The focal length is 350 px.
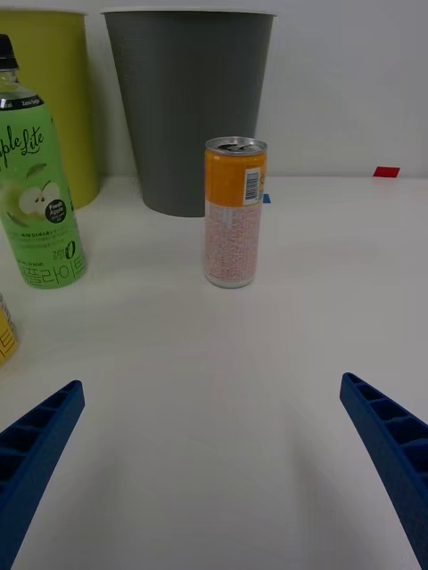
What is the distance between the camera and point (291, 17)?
48.6 cm

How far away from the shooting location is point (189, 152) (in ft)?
1.395

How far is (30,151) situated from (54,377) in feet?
0.575

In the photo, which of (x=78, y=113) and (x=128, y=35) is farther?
(x=78, y=113)

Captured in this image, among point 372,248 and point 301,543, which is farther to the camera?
point 372,248

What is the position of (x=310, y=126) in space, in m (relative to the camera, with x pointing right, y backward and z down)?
(0.163, -0.579, -0.265)

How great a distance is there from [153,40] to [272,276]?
269 millimetres

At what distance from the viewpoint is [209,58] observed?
14.18 inches

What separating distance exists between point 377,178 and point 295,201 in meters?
0.204

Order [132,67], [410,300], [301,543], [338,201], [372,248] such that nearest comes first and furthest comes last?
[301,543] → [410,300] → [132,67] → [372,248] → [338,201]

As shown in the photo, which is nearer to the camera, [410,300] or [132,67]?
[410,300]

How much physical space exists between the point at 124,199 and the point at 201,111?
0.194 m

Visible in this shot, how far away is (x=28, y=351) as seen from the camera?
277 millimetres

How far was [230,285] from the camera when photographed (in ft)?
1.133

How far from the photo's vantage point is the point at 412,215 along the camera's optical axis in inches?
19.72

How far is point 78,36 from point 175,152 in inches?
6.84

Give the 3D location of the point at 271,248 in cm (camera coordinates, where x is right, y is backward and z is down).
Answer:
(7.0, -41.7, -4.5)

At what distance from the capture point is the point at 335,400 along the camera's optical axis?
0.245 metres

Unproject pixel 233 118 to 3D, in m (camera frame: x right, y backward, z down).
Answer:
(0.024, -0.414, -0.199)

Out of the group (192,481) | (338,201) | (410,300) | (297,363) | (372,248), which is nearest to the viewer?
(192,481)

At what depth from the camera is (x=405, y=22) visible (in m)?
0.494

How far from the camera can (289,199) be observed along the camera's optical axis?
0.542 metres

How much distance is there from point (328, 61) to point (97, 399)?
0.562 meters
